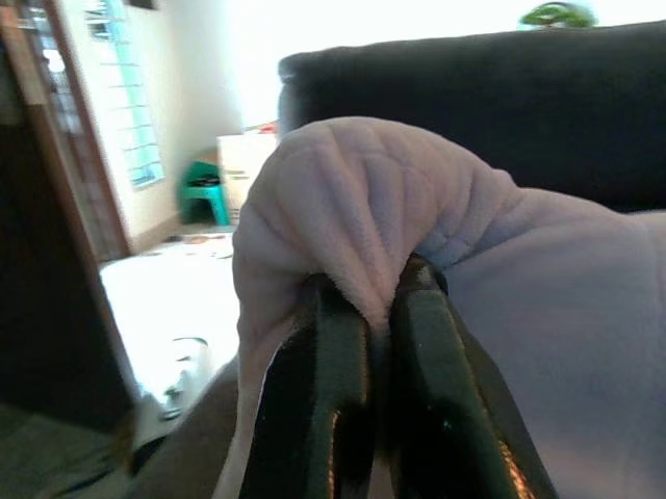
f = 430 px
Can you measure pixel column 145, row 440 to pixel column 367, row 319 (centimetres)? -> Roughly 103.0 cm.
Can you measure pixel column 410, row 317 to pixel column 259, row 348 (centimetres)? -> Roughly 5.3 cm.
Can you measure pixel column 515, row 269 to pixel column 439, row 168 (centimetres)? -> Roughly 3.2 cm.
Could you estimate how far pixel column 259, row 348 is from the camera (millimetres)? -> Roughly 107 mm.
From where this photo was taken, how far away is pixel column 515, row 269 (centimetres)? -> Roughly 10.6 cm.
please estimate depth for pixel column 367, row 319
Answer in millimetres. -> Roughly 69 mm.
